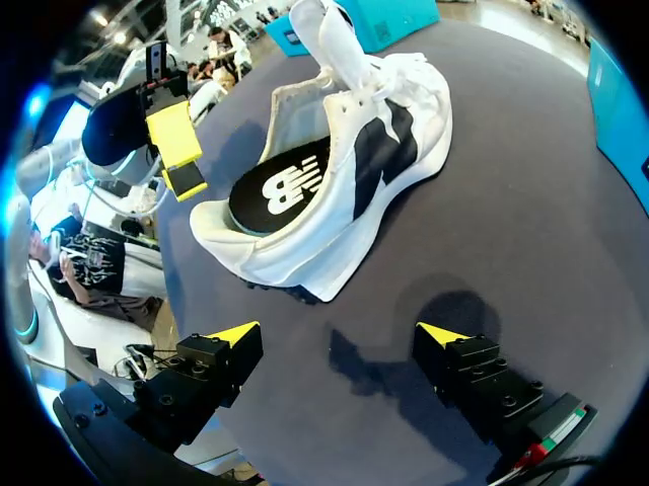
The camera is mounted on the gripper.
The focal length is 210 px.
[INFO] the dark insole located at (280, 188) depth estimate: 133 millimeters
[INFO] proximity winner the surface at (372, 112) vs the surface at (337, 388): The surface at (372, 112)
[INFO] the surface at (427, 248) distance from the surface at (456, 180): 72 millimeters
[INFO] distance the dark insole located at (280, 188) to the surface at (333, 124): 57 millimeters
